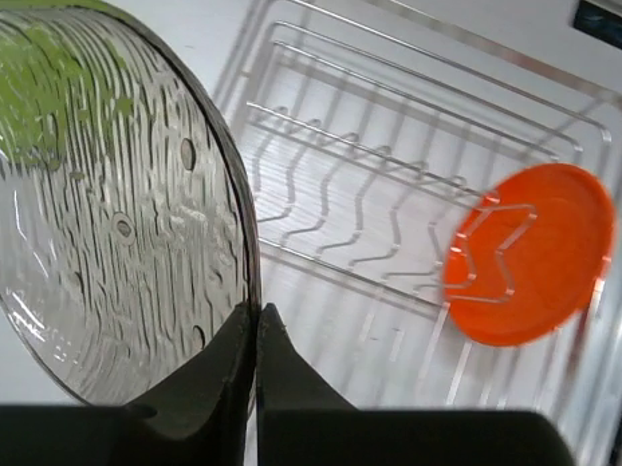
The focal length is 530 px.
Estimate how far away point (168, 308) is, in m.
0.19
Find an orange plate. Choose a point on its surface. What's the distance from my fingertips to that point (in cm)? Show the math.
Where the fingertips would meet: at (257, 315), depth ~ 14.9 cm
Orange plate: at (554, 209), depth ~ 39.4 cm
Ahead = object depth - fingertip depth = 39.4 - 14.9 = 24.5 cm
Right of the fingertips ~ 21.4 cm
Down from the fingertips ~ -5.3 cm
Distance = sqrt(ahead**2 + right**2 + down**2) = sqrt(24.5**2 + 21.4**2 + (-5.3)**2) = 33.0 cm
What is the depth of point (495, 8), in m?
0.51
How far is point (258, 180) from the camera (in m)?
0.47
